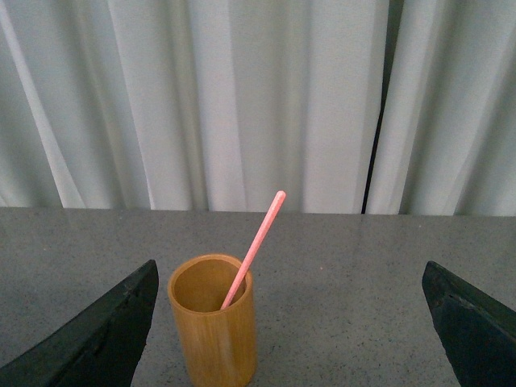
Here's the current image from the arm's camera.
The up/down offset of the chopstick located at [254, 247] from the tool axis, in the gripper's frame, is 12.6 cm down.
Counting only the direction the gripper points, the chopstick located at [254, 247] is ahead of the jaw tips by 16.6 cm.
